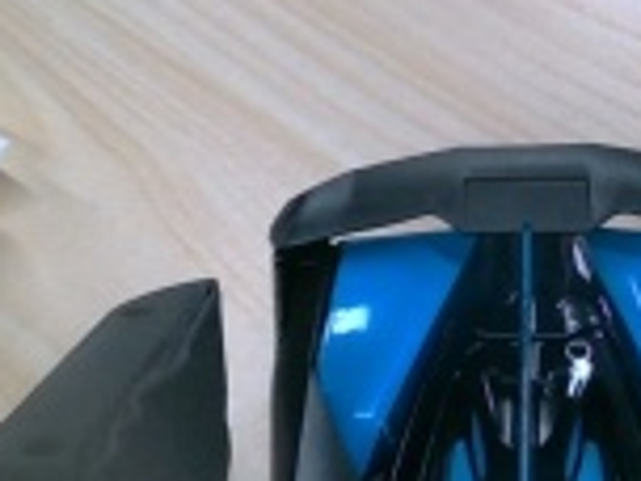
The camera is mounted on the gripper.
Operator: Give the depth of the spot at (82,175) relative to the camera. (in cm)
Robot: Estimated at 19.0 centimeters.
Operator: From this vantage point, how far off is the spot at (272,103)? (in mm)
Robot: Roughly 192 millimeters from the viewpoint.
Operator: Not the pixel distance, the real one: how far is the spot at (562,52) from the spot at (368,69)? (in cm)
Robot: Around 4.0 centimeters.
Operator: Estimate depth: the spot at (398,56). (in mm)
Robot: 193 millimeters or so.
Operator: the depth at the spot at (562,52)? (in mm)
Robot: I'd say 185 millimeters.
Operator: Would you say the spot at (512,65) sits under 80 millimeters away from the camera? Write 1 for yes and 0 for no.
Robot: 0
